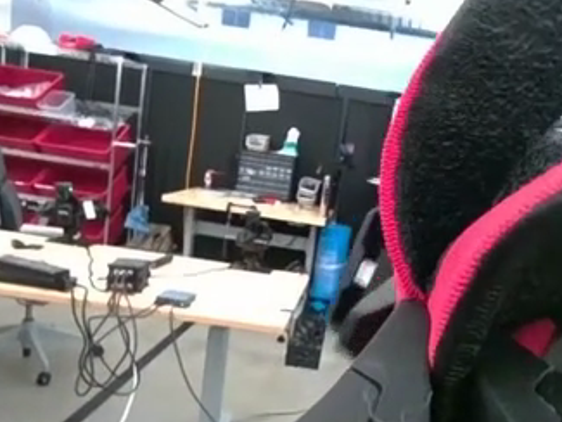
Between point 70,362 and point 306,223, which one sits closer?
point 70,362

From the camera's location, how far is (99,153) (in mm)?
4746

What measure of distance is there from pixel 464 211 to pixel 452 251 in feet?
0.04

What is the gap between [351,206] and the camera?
4618 millimetres

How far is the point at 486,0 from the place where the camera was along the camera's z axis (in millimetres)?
102

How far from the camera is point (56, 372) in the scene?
10.185 feet

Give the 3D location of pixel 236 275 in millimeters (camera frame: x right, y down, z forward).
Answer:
(-177, 272, 2404)

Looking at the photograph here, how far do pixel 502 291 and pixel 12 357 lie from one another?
352.8 centimetres

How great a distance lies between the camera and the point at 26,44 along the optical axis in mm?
4883

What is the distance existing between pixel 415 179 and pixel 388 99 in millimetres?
4765

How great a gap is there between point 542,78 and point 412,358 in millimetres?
61

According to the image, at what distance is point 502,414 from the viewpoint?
6.0cm

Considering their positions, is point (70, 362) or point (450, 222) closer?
point (450, 222)

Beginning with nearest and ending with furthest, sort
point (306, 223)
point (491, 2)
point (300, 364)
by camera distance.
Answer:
point (491, 2) → point (300, 364) → point (306, 223)

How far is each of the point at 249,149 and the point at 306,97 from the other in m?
0.66

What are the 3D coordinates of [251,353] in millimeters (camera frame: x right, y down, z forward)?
(-170, 883, 3520)

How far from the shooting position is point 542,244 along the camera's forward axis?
0.264 feet

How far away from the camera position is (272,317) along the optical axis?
1.96 meters

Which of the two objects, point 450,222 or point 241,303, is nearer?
point 450,222

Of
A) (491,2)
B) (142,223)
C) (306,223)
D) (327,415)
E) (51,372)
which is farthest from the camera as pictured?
(142,223)

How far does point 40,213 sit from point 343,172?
2.56 metres

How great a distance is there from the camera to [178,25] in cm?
514.5

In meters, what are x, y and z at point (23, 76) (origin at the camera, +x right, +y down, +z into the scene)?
(-2.032, -1.074, 4.986)
